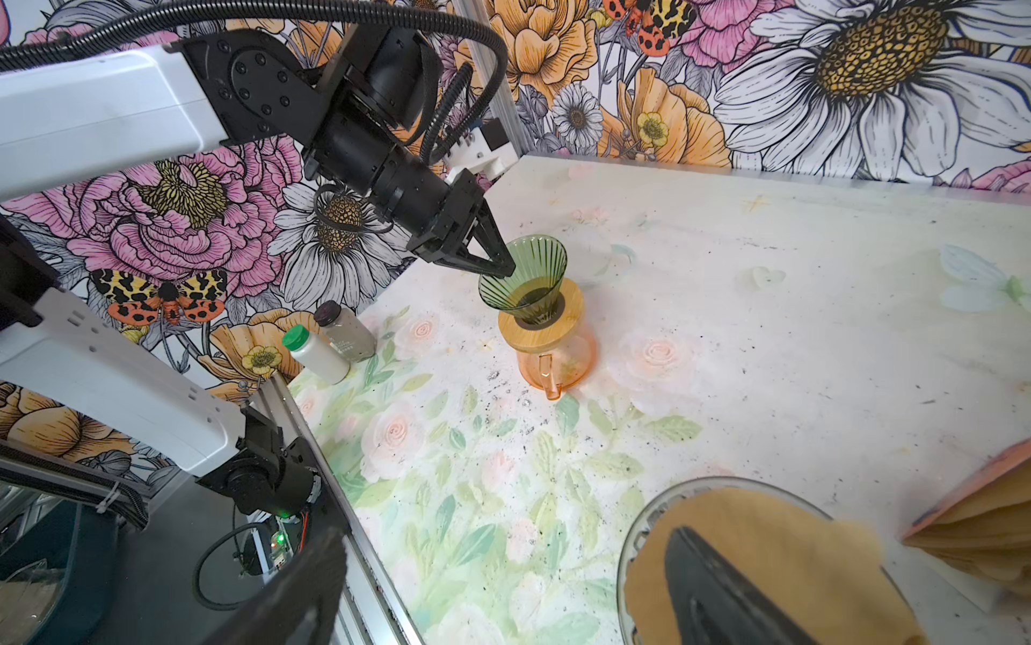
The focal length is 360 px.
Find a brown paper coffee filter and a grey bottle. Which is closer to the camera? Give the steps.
Brown paper coffee filter: pixel (811, 560), depth ≈ 15.8 cm
Grey bottle: pixel (352, 339), depth ≈ 61.1 cm
Depths: 15.8 < 61.1
Closer to the camera: brown paper coffee filter
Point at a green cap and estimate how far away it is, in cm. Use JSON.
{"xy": [295, 339], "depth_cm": 56.7}
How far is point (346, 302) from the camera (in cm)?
77.4
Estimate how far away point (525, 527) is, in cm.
38.0
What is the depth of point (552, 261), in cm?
37.9
